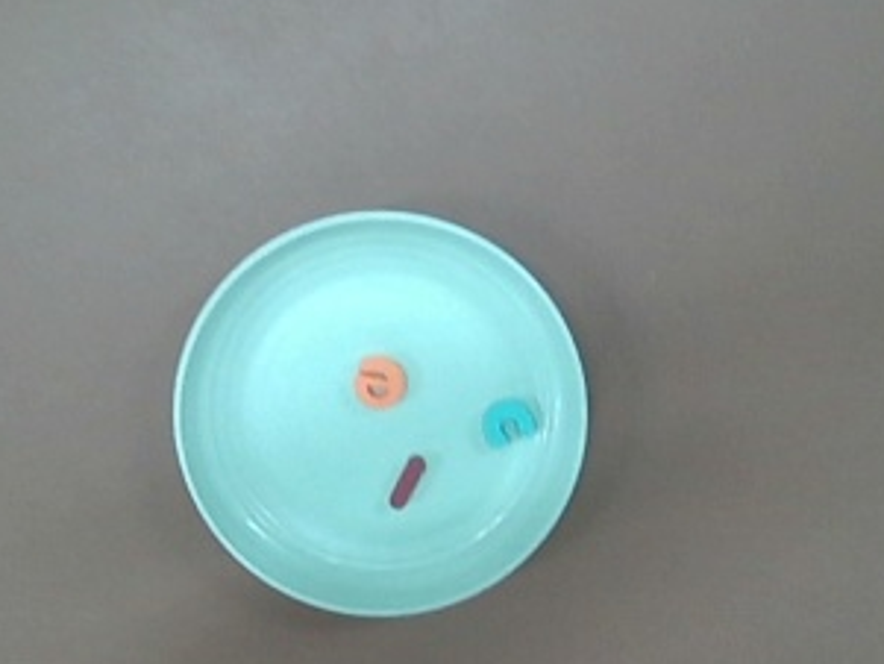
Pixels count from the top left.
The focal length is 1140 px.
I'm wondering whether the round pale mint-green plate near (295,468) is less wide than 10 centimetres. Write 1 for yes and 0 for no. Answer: 0
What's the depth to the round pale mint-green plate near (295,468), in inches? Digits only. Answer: 22.5
